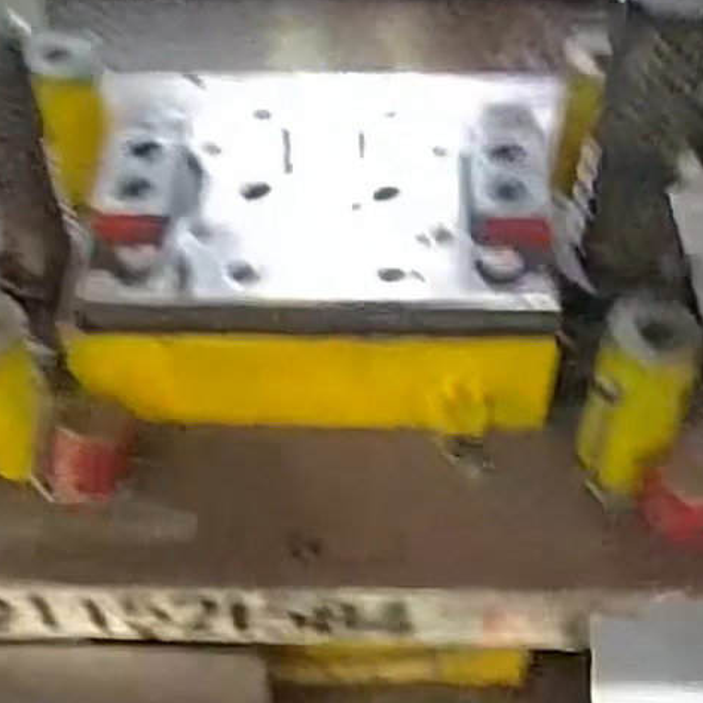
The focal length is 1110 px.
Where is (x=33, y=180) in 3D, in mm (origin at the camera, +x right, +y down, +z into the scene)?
(-154, -82, 538)

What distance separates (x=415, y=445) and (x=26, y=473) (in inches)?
7.53

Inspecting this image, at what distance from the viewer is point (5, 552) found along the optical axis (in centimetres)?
52.8

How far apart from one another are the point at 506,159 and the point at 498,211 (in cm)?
3.7

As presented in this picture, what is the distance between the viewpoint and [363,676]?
0.58m

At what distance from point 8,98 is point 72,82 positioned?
12.5 cm

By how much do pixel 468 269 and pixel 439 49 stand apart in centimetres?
90.0

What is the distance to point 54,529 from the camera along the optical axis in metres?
0.53

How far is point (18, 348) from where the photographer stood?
19.81 inches

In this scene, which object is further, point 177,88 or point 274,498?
point 177,88

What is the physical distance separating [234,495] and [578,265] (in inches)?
8.42

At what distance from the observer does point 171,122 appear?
1.971ft

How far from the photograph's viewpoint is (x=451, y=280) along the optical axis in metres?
0.52

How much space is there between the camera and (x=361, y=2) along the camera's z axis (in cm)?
153.3

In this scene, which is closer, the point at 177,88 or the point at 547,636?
the point at 547,636

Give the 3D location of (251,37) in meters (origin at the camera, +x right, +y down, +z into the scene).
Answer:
(-0.123, -0.386, 1.392)

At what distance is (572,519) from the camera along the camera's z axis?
1.766 ft

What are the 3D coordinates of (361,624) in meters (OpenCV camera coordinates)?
(0.005, 0.133, 0.530)

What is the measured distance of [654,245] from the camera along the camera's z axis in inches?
22.53

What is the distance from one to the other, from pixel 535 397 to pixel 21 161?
0.27 m
